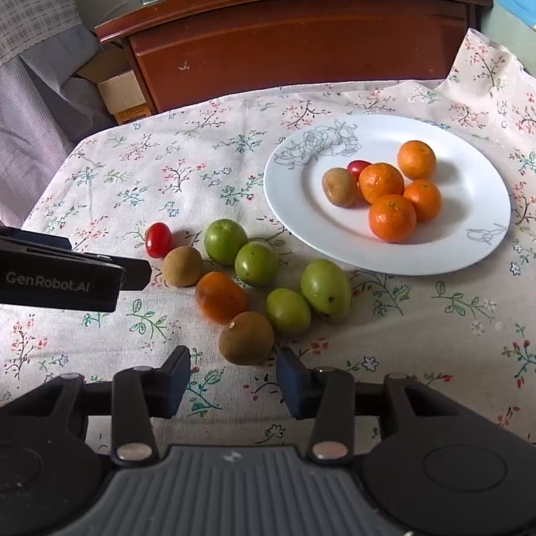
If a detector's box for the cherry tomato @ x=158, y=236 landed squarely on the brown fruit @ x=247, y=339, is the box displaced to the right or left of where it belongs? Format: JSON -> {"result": "right"}
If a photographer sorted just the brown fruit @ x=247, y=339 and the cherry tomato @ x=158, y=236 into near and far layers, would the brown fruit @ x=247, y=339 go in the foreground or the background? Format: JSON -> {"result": "the foreground"}
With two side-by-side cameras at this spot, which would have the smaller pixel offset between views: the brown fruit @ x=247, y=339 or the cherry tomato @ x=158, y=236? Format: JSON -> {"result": "the cherry tomato"}
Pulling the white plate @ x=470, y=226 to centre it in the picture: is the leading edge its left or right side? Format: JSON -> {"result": "left"}
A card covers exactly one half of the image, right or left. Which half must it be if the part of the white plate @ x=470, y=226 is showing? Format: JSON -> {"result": "left"}
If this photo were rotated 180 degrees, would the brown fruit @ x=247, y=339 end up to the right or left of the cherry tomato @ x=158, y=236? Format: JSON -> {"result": "left"}
